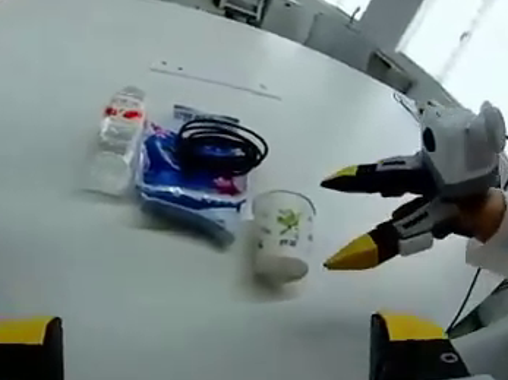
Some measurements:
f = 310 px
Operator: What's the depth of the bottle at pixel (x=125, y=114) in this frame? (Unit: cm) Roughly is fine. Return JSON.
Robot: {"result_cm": 33}
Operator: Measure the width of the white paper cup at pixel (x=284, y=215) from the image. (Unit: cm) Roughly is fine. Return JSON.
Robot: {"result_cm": 6}
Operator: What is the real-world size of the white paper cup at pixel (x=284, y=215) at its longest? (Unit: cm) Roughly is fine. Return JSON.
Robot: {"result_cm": 10}
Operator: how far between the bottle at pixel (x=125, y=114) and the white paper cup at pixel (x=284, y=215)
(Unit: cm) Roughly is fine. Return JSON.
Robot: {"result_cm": 20}
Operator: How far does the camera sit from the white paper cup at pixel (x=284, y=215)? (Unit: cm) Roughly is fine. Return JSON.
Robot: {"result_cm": 31}
